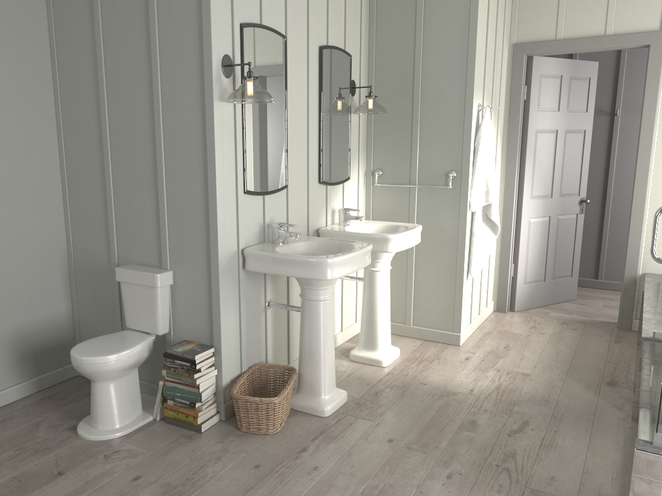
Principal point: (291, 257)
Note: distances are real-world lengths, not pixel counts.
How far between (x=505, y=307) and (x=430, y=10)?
251cm

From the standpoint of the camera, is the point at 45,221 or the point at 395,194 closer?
the point at 45,221

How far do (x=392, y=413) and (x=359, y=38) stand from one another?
2504mm

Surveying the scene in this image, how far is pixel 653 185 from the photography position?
4187mm

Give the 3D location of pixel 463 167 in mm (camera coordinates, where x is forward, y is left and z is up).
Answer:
(3880, -1170, 607)

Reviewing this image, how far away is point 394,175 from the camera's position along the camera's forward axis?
4.15 m

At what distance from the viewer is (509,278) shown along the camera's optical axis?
486 cm

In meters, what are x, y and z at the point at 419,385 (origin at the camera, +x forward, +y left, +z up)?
(3.44, -0.77, -0.78)

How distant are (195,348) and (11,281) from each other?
1.16 metres

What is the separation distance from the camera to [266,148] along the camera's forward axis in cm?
309

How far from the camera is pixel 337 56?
3.66 metres

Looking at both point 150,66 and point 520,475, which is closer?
point 520,475

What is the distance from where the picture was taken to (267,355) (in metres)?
3.32

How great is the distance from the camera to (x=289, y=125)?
328 cm

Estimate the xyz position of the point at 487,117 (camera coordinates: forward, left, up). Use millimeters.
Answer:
(3880, -1333, 950)

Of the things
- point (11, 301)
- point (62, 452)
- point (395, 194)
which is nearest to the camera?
point (62, 452)

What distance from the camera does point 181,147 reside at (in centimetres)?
287

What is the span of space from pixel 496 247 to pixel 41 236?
3543 millimetres

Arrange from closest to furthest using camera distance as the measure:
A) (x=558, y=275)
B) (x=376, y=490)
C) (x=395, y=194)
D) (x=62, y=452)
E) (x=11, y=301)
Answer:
(x=376, y=490) < (x=62, y=452) < (x=11, y=301) < (x=395, y=194) < (x=558, y=275)

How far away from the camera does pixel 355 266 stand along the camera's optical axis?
293 centimetres

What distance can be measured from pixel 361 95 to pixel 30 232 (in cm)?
235

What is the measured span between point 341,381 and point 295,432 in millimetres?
692

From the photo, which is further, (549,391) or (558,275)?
(558,275)
